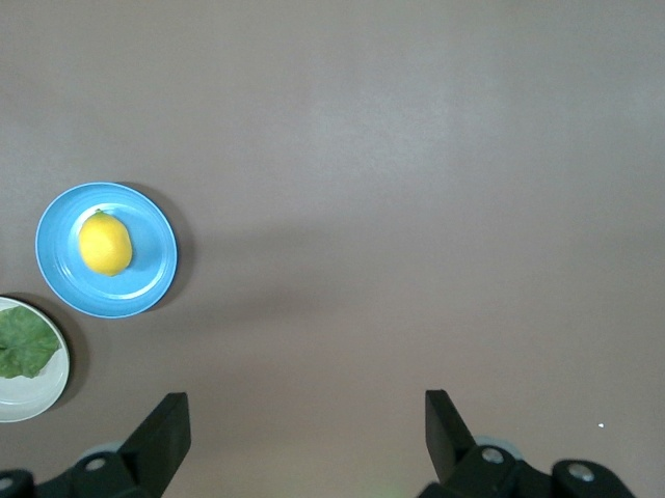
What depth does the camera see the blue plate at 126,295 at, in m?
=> 0.595m
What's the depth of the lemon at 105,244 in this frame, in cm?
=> 53.2cm
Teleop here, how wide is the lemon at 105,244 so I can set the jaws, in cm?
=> 7.9cm
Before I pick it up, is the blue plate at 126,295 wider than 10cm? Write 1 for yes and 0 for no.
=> 1
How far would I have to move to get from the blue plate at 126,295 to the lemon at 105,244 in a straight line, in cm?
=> 9.8cm
